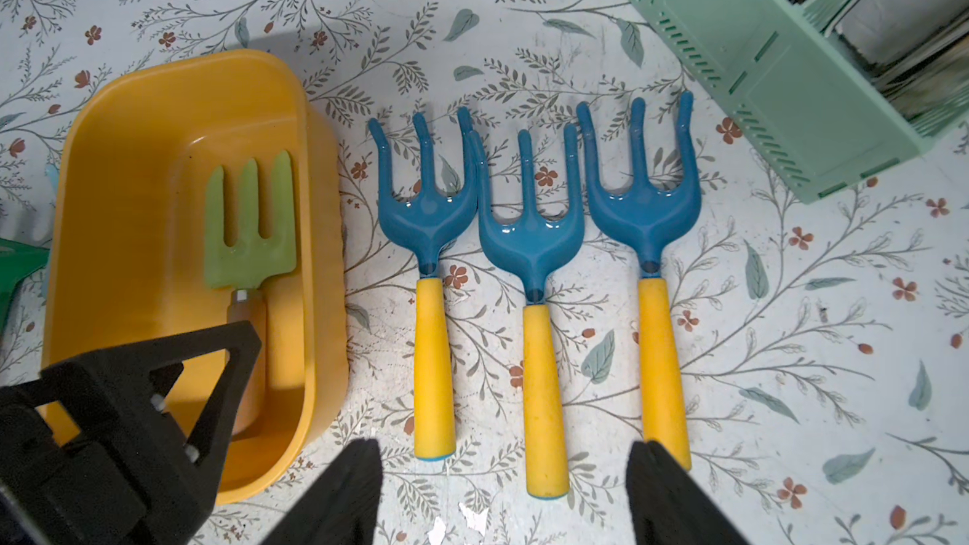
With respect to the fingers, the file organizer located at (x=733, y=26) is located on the right.
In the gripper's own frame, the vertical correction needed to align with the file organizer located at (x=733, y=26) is 78 millimetres up.
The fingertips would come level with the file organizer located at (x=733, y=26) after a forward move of 204 millimetres.
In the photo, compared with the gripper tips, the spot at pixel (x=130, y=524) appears lower.
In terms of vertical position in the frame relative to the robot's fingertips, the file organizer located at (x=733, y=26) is further up.
